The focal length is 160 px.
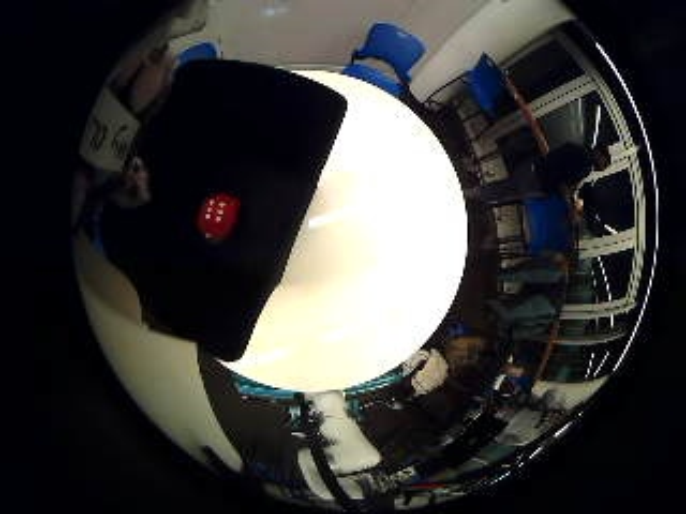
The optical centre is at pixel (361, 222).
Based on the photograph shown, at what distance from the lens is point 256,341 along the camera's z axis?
283mm

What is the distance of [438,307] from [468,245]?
150.4cm

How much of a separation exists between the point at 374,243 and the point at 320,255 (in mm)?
148

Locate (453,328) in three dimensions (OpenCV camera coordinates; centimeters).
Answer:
(76.8, 92.4, 105.4)

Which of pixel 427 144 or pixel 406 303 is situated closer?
pixel 406 303

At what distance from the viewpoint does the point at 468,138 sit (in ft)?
7.077

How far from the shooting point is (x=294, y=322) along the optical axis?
1.084 ft

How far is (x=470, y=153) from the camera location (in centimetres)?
206.3

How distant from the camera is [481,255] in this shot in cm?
168.7

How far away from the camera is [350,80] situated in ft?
1.672

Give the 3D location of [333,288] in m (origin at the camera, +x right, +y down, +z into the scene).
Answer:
(-0.072, 0.174, 0.380)

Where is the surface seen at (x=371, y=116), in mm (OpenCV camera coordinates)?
(35, -362, 506)

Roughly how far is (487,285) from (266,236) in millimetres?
2441

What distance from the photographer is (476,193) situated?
138.4 cm

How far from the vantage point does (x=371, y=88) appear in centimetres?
53.6

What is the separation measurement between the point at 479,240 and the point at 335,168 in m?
2.062

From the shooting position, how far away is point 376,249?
17.18 inches

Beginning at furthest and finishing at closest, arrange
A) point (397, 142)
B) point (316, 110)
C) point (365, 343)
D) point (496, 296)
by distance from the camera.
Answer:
1. point (496, 296)
2. point (397, 142)
3. point (365, 343)
4. point (316, 110)

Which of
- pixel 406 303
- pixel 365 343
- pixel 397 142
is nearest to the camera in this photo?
pixel 365 343

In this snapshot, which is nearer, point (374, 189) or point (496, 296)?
point (374, 189)

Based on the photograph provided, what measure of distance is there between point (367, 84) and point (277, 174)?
0.527 metres

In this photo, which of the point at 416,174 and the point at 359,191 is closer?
the point at 359,191

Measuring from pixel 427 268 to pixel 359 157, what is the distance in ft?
1.362
